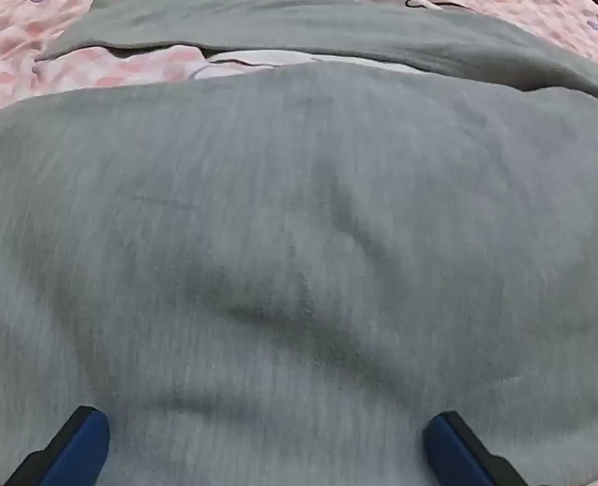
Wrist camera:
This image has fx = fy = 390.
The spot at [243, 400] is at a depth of 0.090 m.
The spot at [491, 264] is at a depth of 0.114 m.
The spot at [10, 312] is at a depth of 0.093 m.
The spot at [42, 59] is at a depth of 0.227 m.
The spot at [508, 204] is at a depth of 0.127 m.
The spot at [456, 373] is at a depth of 0.101 m.
